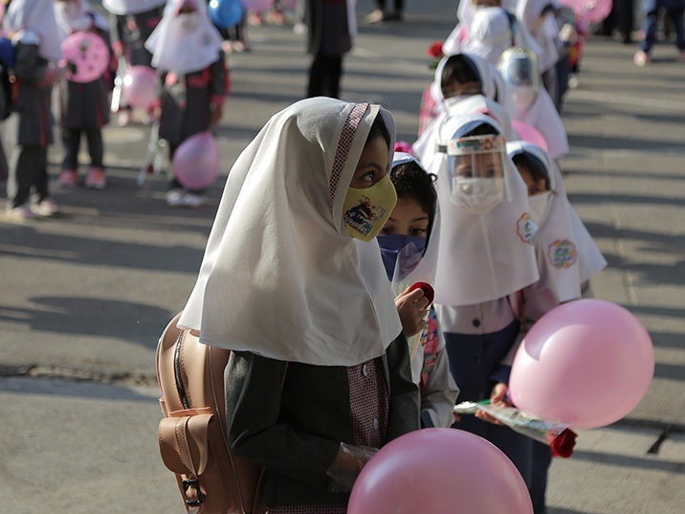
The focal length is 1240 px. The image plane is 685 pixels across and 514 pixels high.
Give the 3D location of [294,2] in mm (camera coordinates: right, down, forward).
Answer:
(-658, -3468, 16870)

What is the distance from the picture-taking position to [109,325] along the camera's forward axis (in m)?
7.31

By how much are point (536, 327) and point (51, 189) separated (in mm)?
6650

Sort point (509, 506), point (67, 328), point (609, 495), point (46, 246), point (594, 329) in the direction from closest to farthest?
point (509, 506), point (594, 329), point (609, 495), point (67, 328), point (46, 246)

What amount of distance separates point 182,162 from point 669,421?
4561 millimetres

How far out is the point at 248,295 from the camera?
2785 millimetres

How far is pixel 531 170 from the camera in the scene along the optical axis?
15.3 ft

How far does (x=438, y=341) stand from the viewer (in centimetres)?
368

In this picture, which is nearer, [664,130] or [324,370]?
[324,370]

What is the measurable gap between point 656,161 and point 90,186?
4.71 metres

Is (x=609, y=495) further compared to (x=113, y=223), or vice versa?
(x=113, y=223)

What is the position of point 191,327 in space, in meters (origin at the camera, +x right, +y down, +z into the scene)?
(-0.35, 0.16, 2.88)

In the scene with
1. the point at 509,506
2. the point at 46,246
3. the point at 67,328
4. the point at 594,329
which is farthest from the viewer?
the point at 46,246

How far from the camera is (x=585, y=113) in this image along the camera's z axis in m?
12.0

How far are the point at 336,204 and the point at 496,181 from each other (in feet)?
5.21

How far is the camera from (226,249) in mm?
2807

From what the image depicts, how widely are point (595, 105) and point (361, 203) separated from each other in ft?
32.2

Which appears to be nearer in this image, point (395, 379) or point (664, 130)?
point (395, 379)

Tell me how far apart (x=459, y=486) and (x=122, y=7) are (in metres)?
9.38

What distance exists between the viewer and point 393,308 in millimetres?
3032

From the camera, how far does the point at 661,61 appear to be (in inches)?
550

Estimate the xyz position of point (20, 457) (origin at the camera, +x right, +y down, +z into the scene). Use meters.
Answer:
(-1.46, 0.91, 5.71)

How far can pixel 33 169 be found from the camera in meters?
9.34
